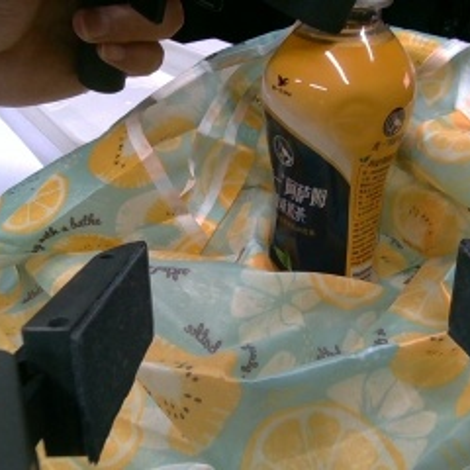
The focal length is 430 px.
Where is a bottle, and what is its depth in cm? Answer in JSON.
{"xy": [337, 81], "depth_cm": 14.9}
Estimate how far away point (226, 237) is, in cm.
23.6
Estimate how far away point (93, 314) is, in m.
0.068
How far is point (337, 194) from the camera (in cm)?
17.5
